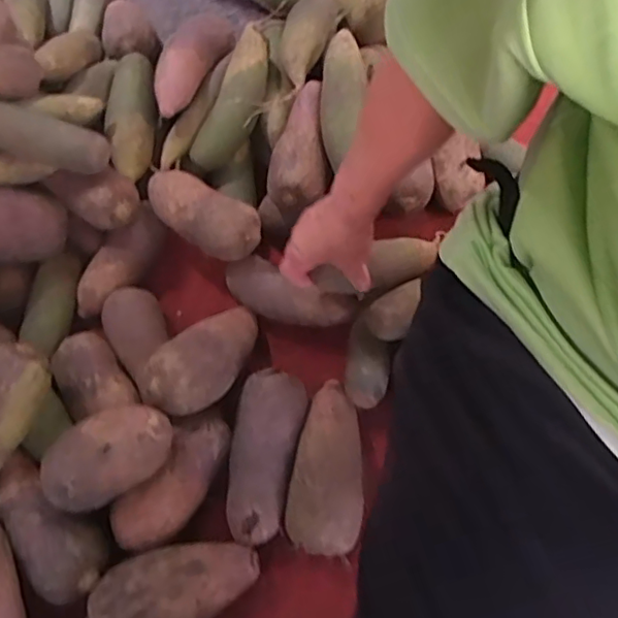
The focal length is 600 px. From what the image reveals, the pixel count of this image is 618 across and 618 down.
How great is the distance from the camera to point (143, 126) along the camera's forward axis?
71.5cm

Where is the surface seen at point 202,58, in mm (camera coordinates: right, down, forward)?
(-136, -321, 741)

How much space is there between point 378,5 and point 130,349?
542 millimetres

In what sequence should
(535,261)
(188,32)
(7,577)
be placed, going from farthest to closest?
(188,32) → (7,577) → (535,261)

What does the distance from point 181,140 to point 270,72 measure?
14.8cm

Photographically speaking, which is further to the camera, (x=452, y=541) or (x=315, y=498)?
(x=315, y=498)

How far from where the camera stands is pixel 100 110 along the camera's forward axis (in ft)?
2.303

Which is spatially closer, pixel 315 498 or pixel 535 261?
pixel 535 261

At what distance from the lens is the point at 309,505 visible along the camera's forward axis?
1.912 ft

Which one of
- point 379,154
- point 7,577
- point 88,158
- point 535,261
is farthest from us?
point 88,158

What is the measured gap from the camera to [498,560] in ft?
1.066

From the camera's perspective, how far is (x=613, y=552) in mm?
326

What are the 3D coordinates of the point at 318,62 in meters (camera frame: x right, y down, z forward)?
(0.012, -0.319, 0.754)

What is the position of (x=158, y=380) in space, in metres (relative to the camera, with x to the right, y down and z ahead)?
(-0.150, 0.070, 0.591)

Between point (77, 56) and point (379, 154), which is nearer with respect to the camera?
point (379, 154)

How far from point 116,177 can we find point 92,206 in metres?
0.044

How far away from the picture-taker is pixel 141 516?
57.6 cm

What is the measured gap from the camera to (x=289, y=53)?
71.8 cm

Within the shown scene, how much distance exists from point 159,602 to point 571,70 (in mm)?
532

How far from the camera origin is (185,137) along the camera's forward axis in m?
0.736

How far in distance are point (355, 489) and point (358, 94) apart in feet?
1.402

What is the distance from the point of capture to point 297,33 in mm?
723

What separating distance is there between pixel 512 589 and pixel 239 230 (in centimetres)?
45.1
